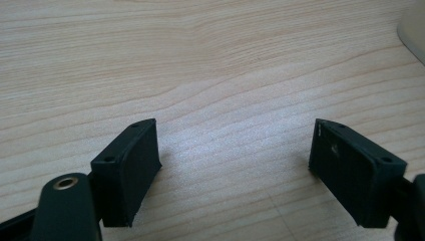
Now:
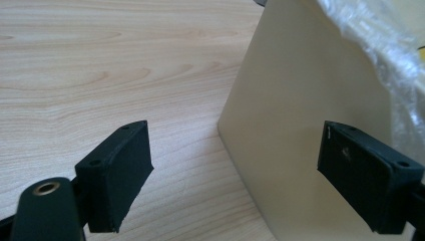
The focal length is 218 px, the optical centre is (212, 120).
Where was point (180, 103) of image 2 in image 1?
[336, 9]
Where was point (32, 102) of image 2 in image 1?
[167, 13]
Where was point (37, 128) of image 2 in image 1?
[176, 36]
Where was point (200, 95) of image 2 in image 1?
[361, 0]
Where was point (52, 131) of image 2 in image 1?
[191, 39]
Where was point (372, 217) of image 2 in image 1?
on the gripper
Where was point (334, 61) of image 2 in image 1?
out of view
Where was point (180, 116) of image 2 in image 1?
[340, 24]
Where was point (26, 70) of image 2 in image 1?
out of view
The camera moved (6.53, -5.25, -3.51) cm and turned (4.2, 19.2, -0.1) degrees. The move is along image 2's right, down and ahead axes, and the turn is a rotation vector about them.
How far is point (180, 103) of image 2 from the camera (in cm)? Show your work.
Match in image 1: (336, 9)
Lens distortion: small
With the camera's turn undone = (336, 9) rotated by (-4.2, -19.2, 0.1) degrees = (250, 40)
Parallax in x = 250 − 180 = 70 px
Pixels from centre = 250 − 212 = 38 px
Depth = (focal length × move right − pixels from centre × move ahead) ÷ parallax = (218 × 6.53 − 38 × (-3.51)) ÷ 70 = (1423.54 − (-133.38)) ÷ 70 = 1556.92 ÷ 70 = 22.2 cm
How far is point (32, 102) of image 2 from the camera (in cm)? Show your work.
Match in image 1: (167, 13)
Lens distortion: small
With the camera's turn undone = (167, 13) rotated by (-4.2, -19.2, 0.1) degrees = (85, 19)
Parallax in y = 19 − 102 = -83 px
Pixels from centre = 19 − 120 = -101 px
Depth = (focal length × move down − pixels from centre × move ahead) ÷ parallax = (218 × (-5.25) − (-101) × (-3.51)) ÷ (-83) = (-1144.5 − 354.51) ÷ (-83) = -1499.01 ÷ (-83) = 18.1 cm
